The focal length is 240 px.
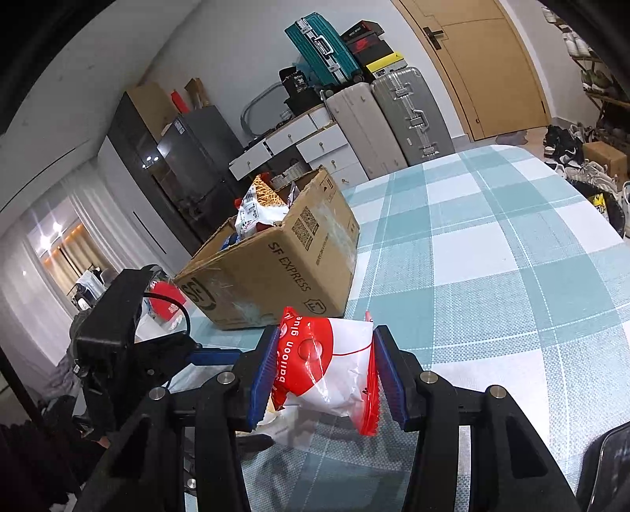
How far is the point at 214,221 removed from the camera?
274.3 centimetres

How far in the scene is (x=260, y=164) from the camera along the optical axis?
6.670ft

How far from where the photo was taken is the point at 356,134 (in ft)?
5.202

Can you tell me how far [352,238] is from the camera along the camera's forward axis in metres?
0.314

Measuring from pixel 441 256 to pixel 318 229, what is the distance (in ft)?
0.426

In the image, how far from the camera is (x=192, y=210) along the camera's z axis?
2749 millimetres

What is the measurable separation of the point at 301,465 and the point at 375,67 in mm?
2084

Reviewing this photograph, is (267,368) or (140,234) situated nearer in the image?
(267,368)

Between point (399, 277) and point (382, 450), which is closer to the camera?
point (382, 450)

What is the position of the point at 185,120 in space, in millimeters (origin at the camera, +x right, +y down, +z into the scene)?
(-1518, -1645, 1899)

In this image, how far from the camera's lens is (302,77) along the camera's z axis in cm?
147.5

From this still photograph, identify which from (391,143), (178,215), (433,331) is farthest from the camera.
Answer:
(178,215)

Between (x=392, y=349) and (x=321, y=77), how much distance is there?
201.8 centimetres

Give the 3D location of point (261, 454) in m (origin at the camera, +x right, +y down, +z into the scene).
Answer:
(-0.054, 0.151, 0.155)

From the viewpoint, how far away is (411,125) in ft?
4.549

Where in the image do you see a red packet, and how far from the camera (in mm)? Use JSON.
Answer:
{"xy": [164, 308], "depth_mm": 877}

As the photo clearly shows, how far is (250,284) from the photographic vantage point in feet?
0.780

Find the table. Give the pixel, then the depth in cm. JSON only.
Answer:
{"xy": [491, 256], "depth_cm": 19.2}

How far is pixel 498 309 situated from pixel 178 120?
9.740 ft
